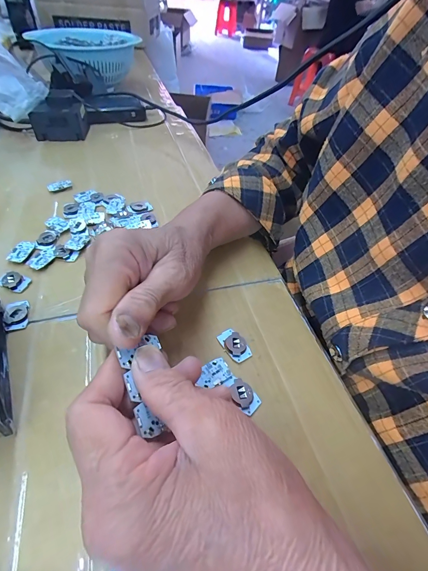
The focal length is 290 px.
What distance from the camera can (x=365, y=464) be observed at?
0.194 metres

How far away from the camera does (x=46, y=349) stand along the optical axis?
0.229 m

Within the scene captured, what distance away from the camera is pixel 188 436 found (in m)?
0.120

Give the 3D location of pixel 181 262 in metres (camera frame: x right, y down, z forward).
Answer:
(-0.022, -0.015, 0.193)

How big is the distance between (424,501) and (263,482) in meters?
0.156

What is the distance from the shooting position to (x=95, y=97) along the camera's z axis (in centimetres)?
54.9

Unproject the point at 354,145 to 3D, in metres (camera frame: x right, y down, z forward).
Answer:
(0.109, -0.109, 0.235)

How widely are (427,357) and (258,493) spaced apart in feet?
0.476

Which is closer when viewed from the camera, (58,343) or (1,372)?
(1,372)

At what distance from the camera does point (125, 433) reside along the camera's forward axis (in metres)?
0.117

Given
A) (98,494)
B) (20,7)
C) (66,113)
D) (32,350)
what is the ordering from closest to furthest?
(98,494) → (32,350) → (66,113) → (20,7)

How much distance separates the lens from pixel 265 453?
11.6cm

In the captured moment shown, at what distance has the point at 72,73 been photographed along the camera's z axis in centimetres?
53.5

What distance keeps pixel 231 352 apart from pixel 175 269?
89mm

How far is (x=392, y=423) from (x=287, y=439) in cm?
7.5

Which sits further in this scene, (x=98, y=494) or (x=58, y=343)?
(x=58, y=343)

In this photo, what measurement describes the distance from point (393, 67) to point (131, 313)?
0.783 ft

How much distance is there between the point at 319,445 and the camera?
19.9 centimetres

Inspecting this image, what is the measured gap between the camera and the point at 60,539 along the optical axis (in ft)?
0.504

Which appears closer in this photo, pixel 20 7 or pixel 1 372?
pixel 1 372

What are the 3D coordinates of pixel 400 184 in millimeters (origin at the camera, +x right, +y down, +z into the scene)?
(127, -69, 207)

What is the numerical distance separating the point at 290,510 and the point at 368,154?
239mm

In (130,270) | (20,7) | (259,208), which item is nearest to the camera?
(130,270)
